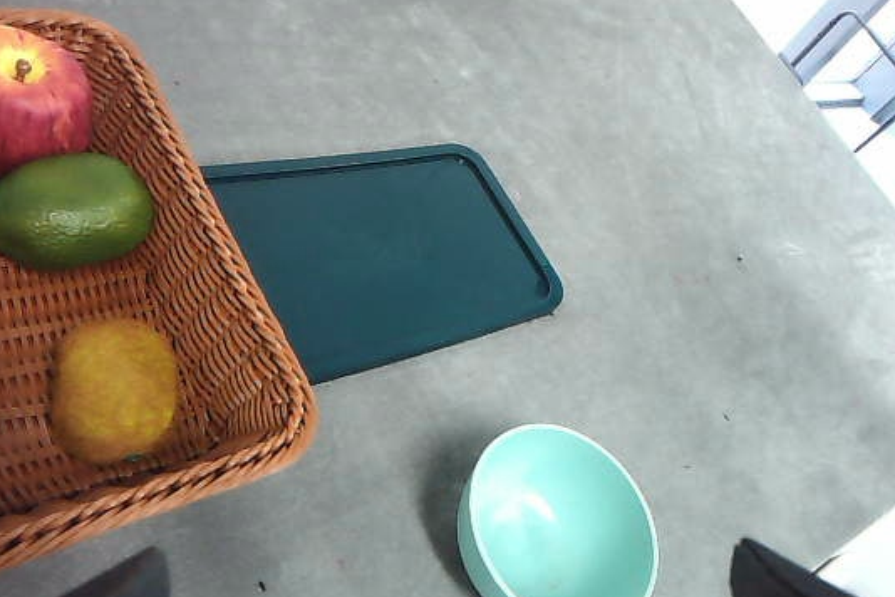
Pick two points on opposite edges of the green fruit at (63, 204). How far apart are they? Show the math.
Physical size ≈ 5.6 cm
Edges: (63, 155), (63, 269)
Apparent size = 269 - 155 = 114 px
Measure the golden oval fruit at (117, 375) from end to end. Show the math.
Physical size ≈ 6.8 cm
Edges: (117, 319), (117, 462)
Apparent size = 462 - 319 = 143 px
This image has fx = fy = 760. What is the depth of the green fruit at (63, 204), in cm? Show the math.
Depth = focal length × physical size / apparent size = 760 × 5.6 / 114 = 37.3 cm
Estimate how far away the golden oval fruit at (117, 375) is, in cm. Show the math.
Depth = focal length × physical size / apparent size = 760 × 6.8 / 143 = 36.1 cm
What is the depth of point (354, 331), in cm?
48.2
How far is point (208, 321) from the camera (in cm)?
39.9
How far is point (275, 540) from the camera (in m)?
0.396
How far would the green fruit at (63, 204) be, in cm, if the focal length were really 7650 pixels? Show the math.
Depth = focal length × physical size / apparent size = 7650 × 5.6 / 114 = 375.8 cm
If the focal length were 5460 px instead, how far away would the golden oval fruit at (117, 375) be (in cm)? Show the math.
Depth = focal length × physical size / apparent size = 5460 × 6.8 / 143 = 259.6 cm
